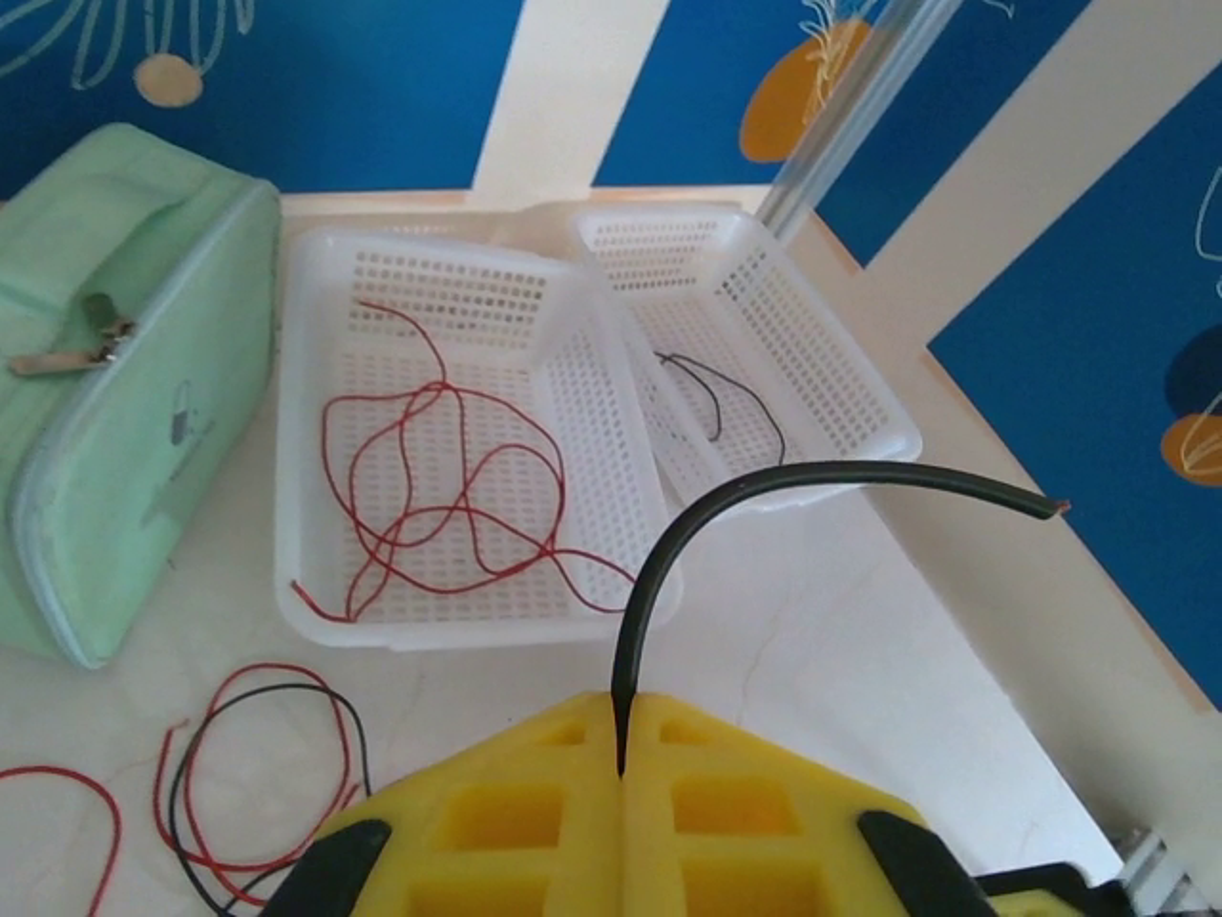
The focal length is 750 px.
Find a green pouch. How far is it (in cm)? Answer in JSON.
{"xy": [138, 249], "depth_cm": 36.3}
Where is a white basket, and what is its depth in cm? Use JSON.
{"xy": [520, 325], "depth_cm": 70.2}
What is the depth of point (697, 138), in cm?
73.3
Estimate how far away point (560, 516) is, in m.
0.637
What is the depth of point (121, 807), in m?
0.425
